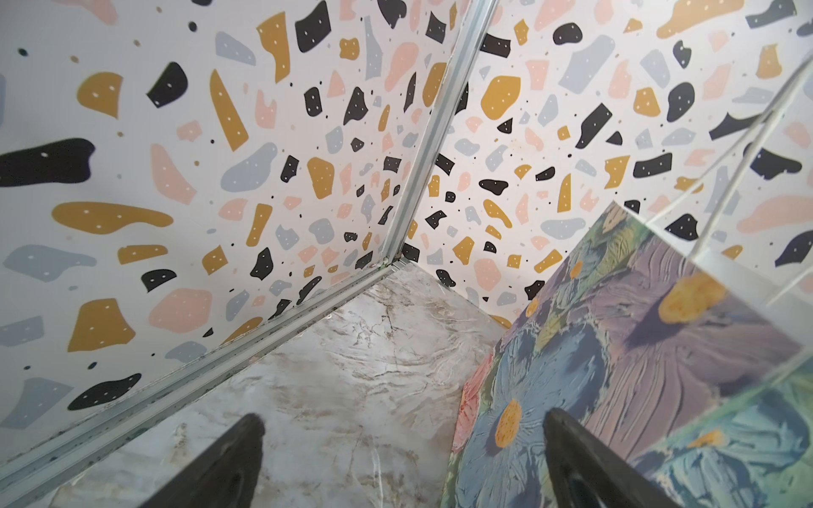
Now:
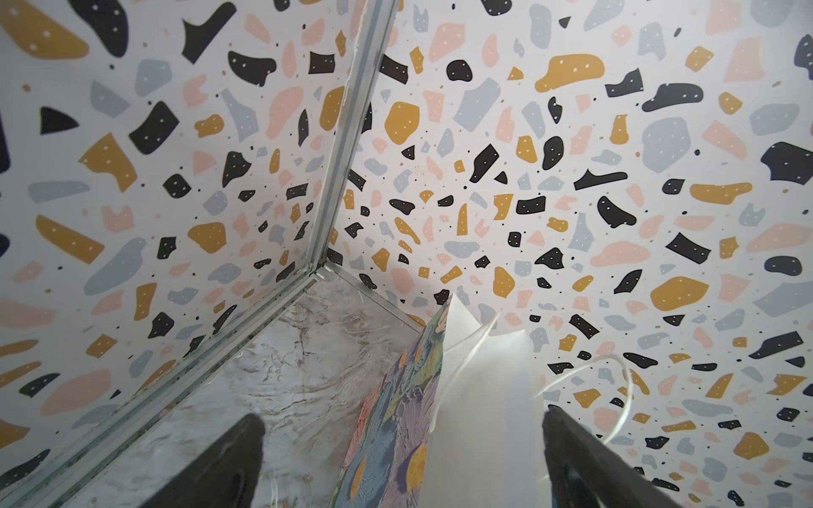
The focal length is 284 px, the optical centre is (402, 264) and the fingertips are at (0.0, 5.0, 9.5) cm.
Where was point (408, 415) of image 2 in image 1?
[606, 299]
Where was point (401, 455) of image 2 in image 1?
[621, 328]
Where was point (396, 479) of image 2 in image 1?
[624, 353]
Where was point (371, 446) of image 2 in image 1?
[521, 384]
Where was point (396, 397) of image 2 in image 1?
[552, 321]
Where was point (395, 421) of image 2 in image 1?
[574, 326]
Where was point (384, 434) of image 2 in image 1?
[551, 352]
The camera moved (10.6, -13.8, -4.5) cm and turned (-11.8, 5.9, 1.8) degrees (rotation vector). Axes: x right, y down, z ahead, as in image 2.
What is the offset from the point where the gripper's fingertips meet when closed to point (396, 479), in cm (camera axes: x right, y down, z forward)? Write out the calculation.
Same point in image 1: (624, 353)
Lens distortion: small
Corrected for the turn = (624, 353) rotated by (11.8, -5.9, -1.8) degrees = (575, 282)
Disparity in y = 282 − 479 = -197 px
Pixels from centre = 282 − 264 = 18 px
Depth = (focal length × move down − pixels from centre × move ahead) / disparity = (284 × (-13.8) − 18 × (-4.5)) / (-197) = (-3919.2 − (-81)) / (-197) = -3838.2 / (-197) = 19.5 cm
Right of the camera ≈ -0.4 cm
Down from the camera ≈ 13.8 cm
Offset = (right, down, depth) − fingertips = (-0.4, 13.8, 19.5) − (0.0, 5.0, 9.5) = (-0.4, 8.8, 10.0) cm
Between the fingers? no
